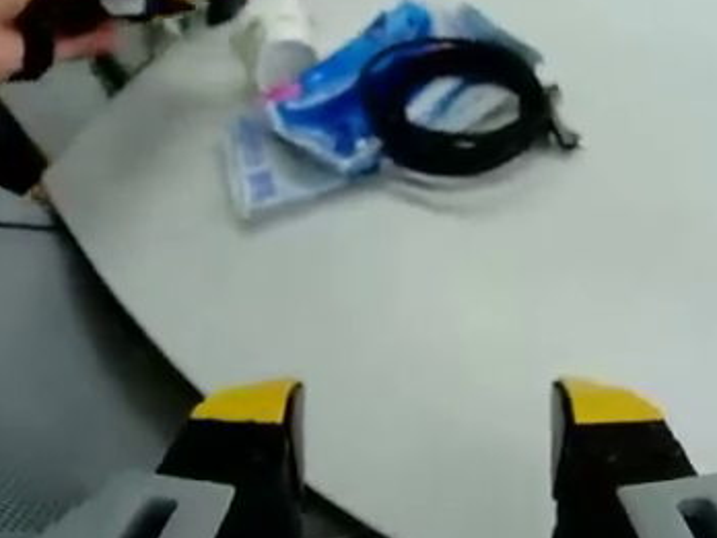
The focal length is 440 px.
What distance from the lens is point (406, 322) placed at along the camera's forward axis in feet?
0.641

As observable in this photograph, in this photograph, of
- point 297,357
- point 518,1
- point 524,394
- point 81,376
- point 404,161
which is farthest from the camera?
point 518,1

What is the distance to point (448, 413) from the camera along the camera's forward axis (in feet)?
0.550

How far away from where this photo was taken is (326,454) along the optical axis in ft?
0.574

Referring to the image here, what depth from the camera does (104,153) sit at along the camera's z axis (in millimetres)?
402

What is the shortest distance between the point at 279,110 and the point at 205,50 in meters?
0.304

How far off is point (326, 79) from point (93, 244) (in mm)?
232

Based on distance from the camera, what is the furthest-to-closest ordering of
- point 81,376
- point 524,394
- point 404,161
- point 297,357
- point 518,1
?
point 518,1
point 81,376
point 404,161
point 297,357
point 524,394

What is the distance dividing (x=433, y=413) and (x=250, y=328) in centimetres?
10.4

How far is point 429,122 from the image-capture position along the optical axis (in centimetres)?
24.5

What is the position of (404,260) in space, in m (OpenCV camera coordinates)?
(0.023, -0.004, 0.212)

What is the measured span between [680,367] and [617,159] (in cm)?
11.7

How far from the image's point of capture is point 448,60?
9.78 inches

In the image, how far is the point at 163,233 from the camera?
0.945 ft

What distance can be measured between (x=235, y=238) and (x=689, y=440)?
0.256 m

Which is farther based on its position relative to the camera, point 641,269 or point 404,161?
point 404,161

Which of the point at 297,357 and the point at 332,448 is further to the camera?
the point at 297,357

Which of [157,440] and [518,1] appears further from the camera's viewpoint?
[518,1]

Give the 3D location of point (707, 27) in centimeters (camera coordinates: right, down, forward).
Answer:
(27.0, -17.6, 21.8)

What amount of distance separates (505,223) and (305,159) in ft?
0.417

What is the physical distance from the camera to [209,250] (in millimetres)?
263

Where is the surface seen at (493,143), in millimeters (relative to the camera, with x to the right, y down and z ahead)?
(69, -63, 208)

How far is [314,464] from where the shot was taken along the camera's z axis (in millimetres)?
174
